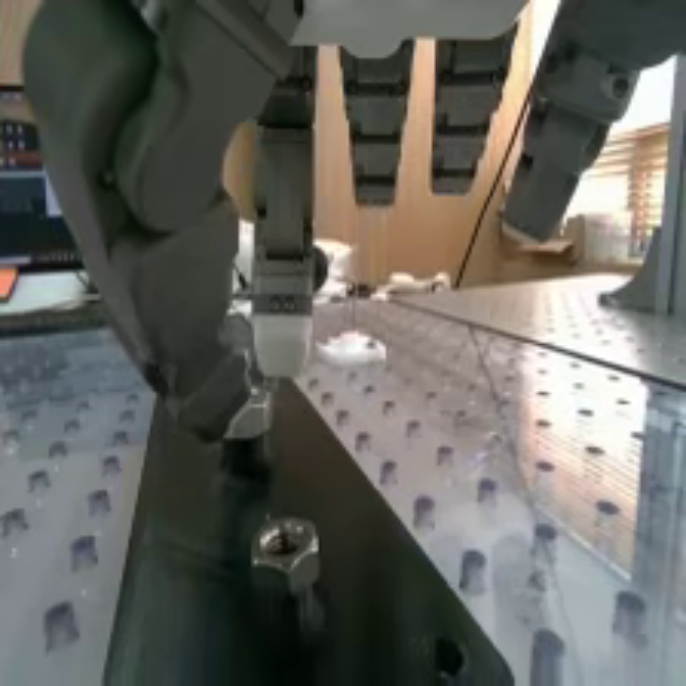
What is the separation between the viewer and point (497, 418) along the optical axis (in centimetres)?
18.9

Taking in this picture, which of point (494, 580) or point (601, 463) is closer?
point (494, 580)

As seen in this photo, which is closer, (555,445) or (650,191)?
(555,445)

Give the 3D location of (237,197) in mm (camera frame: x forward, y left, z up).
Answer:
(2640, 693, 684)

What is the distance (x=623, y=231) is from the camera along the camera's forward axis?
97.81 inches

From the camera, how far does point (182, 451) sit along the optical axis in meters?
0.156

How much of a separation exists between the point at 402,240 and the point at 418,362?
2.747 m

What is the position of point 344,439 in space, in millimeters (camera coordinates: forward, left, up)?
(176, 1, -31)

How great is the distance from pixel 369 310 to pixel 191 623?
382mm

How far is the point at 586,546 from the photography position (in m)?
0.112

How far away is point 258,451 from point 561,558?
0.308 feet

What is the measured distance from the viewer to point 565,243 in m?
2.641

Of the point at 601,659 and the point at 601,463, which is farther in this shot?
the point at 601,463

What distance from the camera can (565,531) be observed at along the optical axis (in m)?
0.118

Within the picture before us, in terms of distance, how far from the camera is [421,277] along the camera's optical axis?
119.97 inches

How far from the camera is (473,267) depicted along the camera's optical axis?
322.0cm

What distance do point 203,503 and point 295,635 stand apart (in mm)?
54

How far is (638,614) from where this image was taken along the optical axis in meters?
0.092

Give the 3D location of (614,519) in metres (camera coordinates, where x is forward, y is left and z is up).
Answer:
(0.121, -0.078, -0.039)

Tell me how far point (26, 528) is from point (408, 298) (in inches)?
17.14

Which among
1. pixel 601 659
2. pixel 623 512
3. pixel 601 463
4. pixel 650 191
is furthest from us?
pixel 650 191

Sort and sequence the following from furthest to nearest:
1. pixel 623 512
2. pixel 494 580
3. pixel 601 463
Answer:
pixel 601 463 > pixel 623 512 > pixel 494 580

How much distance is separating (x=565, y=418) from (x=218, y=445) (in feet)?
0.486
